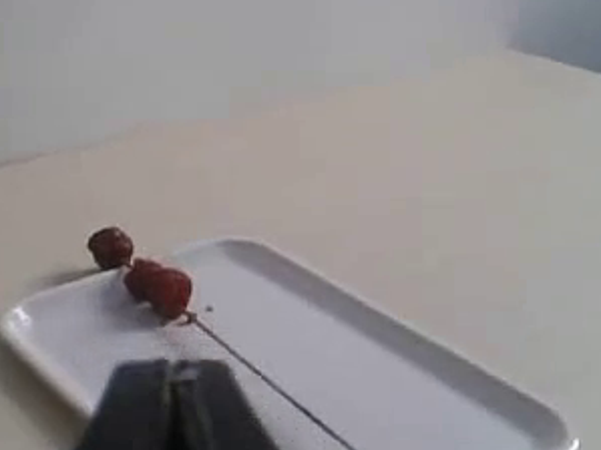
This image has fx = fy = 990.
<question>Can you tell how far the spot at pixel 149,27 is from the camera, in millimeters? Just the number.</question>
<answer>808</answer>
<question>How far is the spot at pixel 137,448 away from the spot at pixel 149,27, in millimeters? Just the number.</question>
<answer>747</answer>
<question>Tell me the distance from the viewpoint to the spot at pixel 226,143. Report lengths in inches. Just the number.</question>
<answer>32.8</answer>
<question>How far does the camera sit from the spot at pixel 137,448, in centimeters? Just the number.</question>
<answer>9.3</answer>
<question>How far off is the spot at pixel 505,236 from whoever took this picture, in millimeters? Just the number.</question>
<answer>710</answer>
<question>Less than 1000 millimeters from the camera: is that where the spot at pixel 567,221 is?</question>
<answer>yes</answer>
